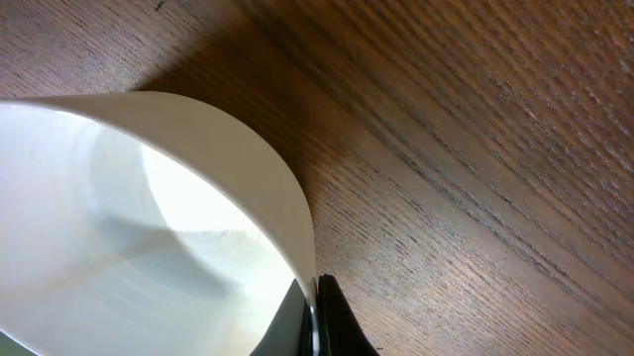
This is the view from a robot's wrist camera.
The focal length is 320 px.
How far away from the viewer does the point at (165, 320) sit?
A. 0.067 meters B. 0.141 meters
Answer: B
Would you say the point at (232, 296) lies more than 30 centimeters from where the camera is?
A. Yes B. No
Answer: B
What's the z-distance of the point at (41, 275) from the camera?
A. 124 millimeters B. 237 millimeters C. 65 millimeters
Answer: A
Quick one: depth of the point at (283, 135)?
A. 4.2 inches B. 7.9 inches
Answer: A
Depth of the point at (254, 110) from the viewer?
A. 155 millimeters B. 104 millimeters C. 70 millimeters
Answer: B
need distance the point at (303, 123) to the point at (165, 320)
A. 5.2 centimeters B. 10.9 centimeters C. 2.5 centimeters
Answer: B
